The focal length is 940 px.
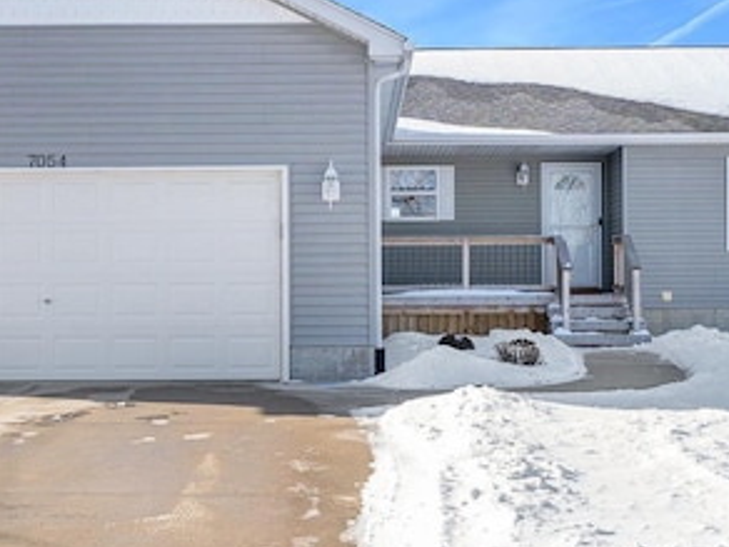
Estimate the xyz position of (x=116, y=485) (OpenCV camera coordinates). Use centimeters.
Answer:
(-155, 132, 584)

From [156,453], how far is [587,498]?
10.5 feet

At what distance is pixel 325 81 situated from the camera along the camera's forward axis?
10.8 metres

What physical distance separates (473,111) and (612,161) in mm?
2588

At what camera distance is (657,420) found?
7464 millimetres

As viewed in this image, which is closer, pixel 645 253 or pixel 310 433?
pixel 310 433

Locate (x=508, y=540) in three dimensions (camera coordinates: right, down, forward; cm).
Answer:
(65, 122, 430)

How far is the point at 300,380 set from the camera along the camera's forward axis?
10.7m

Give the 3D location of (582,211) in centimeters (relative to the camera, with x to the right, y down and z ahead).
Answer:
(390, -111, 1684)

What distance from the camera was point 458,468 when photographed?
5.75 metres

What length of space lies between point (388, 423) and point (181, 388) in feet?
10.4

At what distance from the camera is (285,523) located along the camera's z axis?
509cm

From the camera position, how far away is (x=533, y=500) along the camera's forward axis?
4.97 meters

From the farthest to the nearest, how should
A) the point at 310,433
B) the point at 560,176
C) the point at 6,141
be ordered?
the point at 560,176, the point at 6,141, the point at 310,433

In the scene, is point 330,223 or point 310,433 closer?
point 310,433

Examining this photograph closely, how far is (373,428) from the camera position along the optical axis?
7720 mm

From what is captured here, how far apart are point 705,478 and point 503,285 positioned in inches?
404

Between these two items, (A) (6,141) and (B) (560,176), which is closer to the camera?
(A) (6,141)

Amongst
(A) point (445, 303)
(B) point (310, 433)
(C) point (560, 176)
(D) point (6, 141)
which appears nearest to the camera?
(B) point (310, 433)

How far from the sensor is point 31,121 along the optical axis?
10745 millimetres

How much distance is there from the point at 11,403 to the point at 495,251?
9.74 m

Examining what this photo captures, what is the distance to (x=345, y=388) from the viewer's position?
1013 centimetres

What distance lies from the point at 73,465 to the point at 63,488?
1.93 feet
